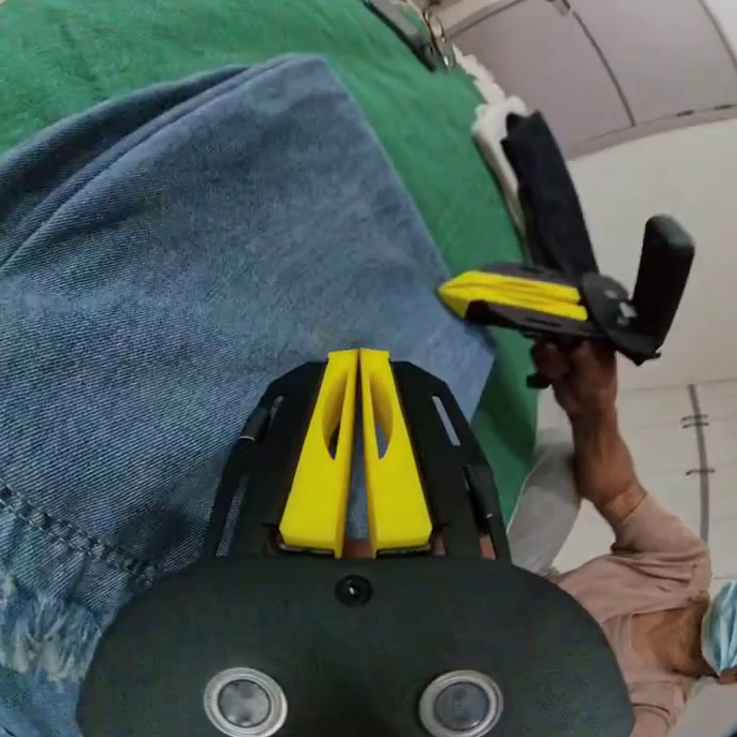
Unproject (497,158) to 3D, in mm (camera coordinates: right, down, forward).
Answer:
(179, -286, 333)

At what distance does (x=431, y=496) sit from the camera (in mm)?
72

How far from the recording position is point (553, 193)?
1.338ft

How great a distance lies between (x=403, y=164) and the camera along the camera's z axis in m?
0.194

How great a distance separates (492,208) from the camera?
12.76 inches

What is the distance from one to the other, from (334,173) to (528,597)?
0.183 meters

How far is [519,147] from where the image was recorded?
35.9 cm

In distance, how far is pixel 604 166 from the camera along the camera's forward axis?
1.368 meters

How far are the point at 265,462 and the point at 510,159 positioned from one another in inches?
20.06

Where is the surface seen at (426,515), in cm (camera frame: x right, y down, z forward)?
(1.4, 3.5, 6.8)

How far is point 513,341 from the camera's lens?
0.306 m

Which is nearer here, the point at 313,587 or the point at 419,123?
the point at 313,587

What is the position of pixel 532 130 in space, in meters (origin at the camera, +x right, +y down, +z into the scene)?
(0.285, -0.405, 0.376)

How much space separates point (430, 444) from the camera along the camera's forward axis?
8.5 centimetres

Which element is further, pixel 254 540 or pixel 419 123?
pixel 419 123

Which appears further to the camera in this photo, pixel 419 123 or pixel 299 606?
pixel 419 123

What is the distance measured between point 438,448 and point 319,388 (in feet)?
0.145

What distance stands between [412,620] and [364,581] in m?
0.012

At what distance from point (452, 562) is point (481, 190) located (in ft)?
1.221

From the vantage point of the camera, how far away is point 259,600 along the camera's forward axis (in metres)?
0.044

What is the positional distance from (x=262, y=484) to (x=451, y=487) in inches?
1.92
